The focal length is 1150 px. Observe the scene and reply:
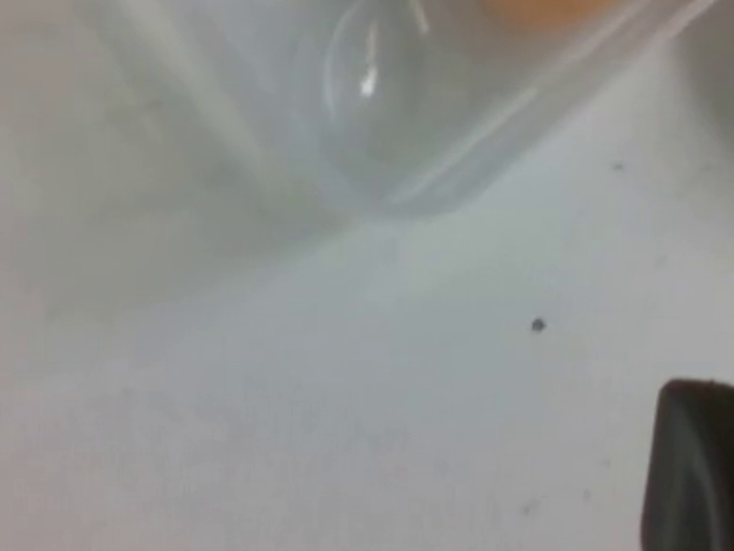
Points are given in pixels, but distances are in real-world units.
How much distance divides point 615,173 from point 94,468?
159 millimetres

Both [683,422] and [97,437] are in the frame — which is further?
[97,437]

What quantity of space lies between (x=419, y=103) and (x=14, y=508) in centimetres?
14.8

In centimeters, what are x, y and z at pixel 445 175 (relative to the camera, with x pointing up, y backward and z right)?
(2.7, -31.1, 2.1)

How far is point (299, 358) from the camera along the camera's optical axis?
30.4 centimetres

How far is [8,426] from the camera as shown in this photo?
295mm

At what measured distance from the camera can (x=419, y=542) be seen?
0.307 meters

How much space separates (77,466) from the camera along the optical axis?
296mm

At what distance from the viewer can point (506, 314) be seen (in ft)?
1.024

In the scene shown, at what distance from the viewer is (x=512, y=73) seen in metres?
0.311

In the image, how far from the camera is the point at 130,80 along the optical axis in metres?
0.301

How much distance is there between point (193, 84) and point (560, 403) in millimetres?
129

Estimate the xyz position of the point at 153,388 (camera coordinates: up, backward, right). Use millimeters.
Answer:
(-29, -299, -55)

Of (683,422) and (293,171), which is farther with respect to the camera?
(293,171)

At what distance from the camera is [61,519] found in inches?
11.63

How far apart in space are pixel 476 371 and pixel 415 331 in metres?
0.019

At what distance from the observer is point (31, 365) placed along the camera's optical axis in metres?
0.296

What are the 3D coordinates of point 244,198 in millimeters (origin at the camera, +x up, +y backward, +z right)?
(20, -304, -32)

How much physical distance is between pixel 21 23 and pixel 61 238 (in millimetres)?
58

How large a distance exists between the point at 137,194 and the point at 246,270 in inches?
1.37

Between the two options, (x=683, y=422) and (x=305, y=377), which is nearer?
(x=683, y=422)
